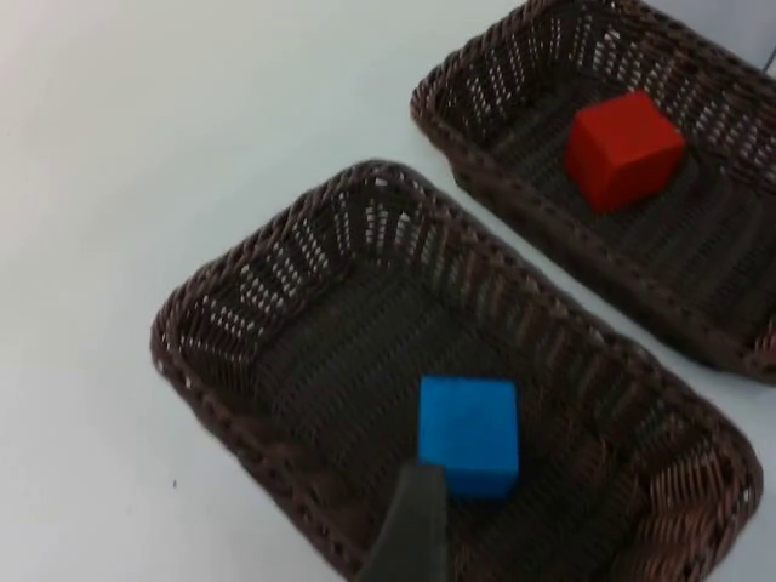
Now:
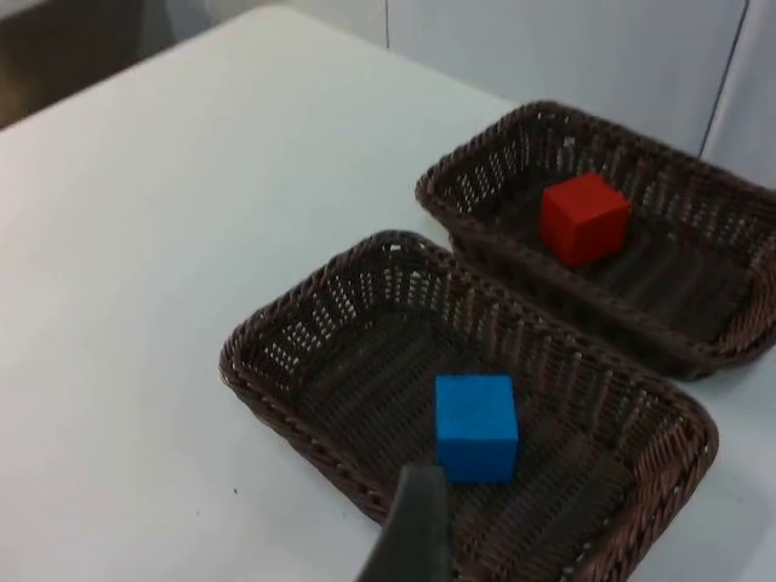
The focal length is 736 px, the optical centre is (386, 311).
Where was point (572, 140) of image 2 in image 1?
[617, 34]
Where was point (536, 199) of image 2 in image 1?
[562, 109]
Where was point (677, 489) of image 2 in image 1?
[707, 551]
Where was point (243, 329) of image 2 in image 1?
[181, 294]
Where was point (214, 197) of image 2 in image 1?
[159, 74]
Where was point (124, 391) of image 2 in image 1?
[42, 342]
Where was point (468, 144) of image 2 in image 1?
[484, 37]
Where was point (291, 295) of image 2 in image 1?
[245, 247]
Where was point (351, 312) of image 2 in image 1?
[321, 261]
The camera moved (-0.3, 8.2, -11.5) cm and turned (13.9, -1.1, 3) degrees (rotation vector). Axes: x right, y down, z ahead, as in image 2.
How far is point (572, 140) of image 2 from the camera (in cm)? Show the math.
Same point in image 1: (617, 34)
Lens distortion: small
Corrected for the turn = (617, 34) rotated by (-13.9, 1.1, -3) degrees = (609, 212)
Parallax in y = 212 - 140 = 72 px
Pixels from centre = 212 - 311 = -99 px
Depth = (focal length · move down - pixels from centre · move ahead) / parallax = (736 · 8.2 - (-99) · (-11.5)) / 72 = (6035.2 - 1138.5) / 72 = 4896.7 / 72 = 68.0 cm
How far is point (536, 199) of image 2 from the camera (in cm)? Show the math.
Same point in image 1: (562, 109)
Lens distortion: small
Corrected for the turn = (562, 109) rotated by (-13.9, 1.1, -3) degrees = (564, 283)
Parallax in y = 283 - 199 = 84 px
Pixels from centre = 283 - 311 = -28 px
Depth = (focal length · move down - pixels from centre · move ahead) / parallax = (736 · 8.2 - (-28) · (-11.5)) / 84 = (6035.2 - 322) / 84 = 5713.2 / 84 = 68.0 cm
